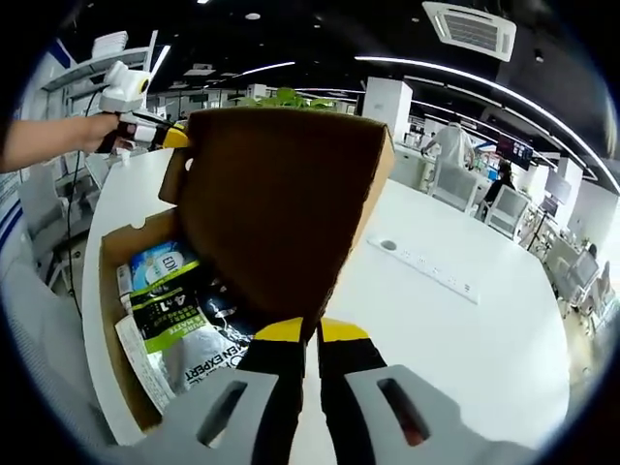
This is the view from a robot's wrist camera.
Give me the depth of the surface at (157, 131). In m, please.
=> around 0.207 metres
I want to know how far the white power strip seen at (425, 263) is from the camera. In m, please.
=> around 0.400 metres
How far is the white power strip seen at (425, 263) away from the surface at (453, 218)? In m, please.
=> around 0.415 metres
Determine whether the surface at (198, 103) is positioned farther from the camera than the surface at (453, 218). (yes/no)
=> yes
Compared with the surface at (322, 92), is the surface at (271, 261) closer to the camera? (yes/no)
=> yes
